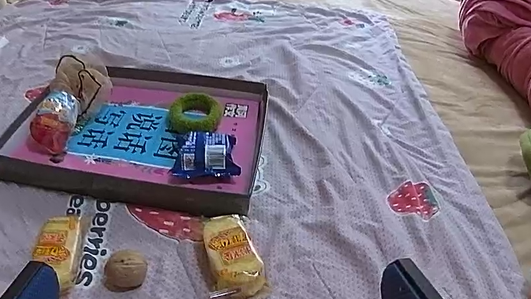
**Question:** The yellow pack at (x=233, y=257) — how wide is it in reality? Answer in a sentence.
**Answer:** In reality, the yellow pack at (x=233, y=257) is 1.6 inches wide.

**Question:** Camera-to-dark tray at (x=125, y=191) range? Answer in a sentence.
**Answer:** Relative to the camera, the dark tray at (x=125, y=191) sits at a depth of 15.1 inches.

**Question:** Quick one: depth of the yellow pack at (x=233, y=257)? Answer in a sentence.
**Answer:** The distance from the camera to the yellow pack at (x=233, y=257) is 12.0 inches.

